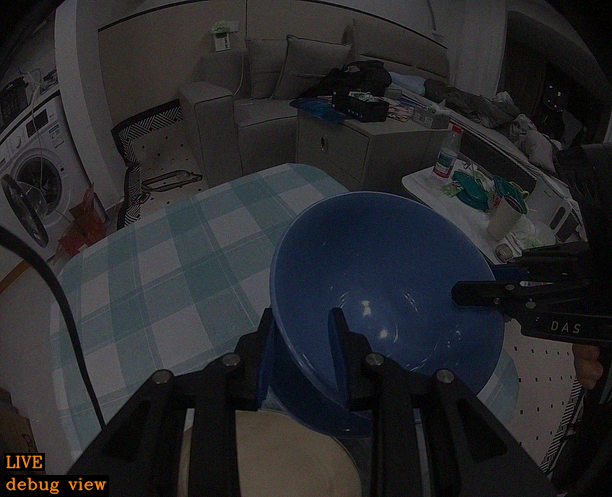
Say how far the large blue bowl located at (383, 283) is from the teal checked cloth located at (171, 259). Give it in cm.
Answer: Approx. 32.9 centimeters
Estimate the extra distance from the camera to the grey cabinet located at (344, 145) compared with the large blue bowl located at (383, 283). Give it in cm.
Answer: Approx. 53.0 centimeters
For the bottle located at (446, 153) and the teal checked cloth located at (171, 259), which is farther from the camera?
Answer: The bottle
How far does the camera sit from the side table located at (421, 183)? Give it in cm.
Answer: Approx. 69.2 centimeters
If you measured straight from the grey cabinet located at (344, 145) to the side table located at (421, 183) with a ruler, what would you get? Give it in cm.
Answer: Approx. 29.2 centimeters
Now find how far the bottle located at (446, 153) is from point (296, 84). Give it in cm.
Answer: Approx. 101.5 centimeters
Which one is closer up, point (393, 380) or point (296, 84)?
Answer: Point (393, 380)
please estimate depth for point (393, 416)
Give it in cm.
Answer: Approx. 5.0 centimeters
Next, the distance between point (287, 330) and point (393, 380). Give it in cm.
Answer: Approx. 6.0 centimeters
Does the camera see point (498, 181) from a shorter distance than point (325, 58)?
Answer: Yes
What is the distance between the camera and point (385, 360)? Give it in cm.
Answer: Approx. 7.7 centimeters
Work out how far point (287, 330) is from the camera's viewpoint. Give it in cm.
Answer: Approx. 11.2 centimeters
